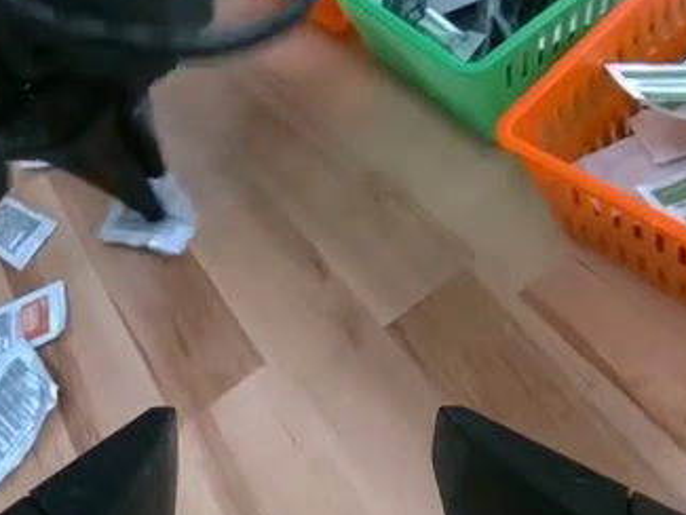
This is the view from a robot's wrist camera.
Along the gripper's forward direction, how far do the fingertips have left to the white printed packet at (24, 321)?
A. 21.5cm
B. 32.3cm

A.

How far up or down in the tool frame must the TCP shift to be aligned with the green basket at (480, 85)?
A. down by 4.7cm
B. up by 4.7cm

B.

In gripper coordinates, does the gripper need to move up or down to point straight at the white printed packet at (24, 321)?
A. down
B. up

A.

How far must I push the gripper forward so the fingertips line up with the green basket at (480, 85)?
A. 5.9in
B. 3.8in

A.

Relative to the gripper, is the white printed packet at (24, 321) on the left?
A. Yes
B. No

A.

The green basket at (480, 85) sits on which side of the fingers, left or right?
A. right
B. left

A.

